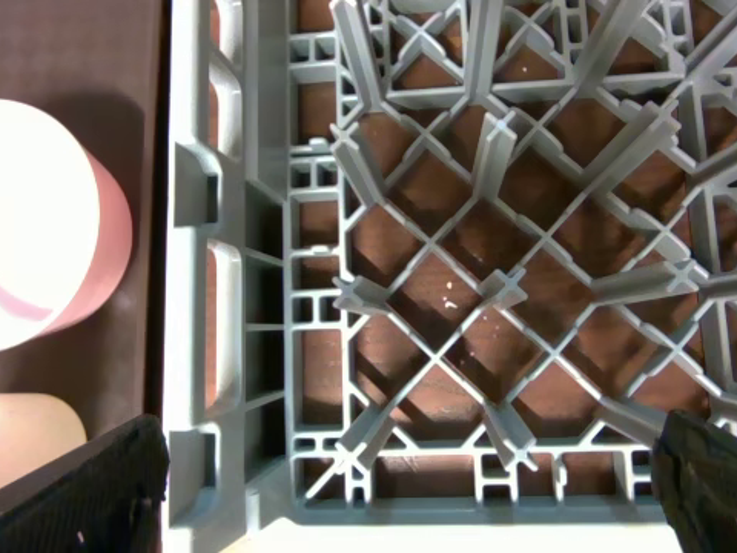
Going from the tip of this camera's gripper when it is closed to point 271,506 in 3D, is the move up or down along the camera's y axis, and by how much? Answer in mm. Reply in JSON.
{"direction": "down", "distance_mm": 63}

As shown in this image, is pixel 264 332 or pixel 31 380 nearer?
pixel 264 332

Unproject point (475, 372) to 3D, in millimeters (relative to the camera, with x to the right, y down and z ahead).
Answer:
(53, 48, 245)

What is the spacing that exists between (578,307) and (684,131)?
10.0 centimetres

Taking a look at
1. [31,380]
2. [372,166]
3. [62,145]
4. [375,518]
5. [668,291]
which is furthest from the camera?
[31,380]

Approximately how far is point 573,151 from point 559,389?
119 millimetres

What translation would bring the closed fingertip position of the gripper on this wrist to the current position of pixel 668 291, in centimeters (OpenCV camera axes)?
(9.1, -3.0, 6.0)

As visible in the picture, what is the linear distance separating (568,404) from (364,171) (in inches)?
5.82

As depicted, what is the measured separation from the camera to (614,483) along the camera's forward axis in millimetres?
227

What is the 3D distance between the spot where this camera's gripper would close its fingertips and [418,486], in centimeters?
16.3

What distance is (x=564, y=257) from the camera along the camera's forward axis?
0.744ft

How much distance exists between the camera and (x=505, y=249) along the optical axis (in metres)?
0.249

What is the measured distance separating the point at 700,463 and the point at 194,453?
0.496 ft

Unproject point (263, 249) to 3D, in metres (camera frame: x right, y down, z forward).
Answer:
(-0.048, -0.012, 0.233)

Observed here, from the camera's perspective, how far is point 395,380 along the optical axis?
0.251 meters

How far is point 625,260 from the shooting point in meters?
0.237

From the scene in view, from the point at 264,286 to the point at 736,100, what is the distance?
9.47 inches

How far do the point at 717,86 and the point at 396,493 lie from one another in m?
0.250

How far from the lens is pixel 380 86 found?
24.0cm

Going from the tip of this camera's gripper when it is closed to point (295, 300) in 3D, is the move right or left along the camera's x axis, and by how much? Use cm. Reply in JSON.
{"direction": "left", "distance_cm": 4.1}

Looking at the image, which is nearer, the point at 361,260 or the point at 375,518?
the point at 375,518

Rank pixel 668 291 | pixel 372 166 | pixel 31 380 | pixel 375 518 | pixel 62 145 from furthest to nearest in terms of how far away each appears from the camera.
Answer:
pixel 31 380 > pixel 62 145 > pixel 375 518 > pixel 372 166 > pixel 668 291

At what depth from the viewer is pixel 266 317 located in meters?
0.238

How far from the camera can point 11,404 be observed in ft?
0.807

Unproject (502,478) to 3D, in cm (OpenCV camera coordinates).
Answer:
(6.2, 9.3, 22.4)

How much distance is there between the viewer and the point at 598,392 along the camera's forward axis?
0.724 feet

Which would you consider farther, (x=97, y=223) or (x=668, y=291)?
(x=97, y=223)
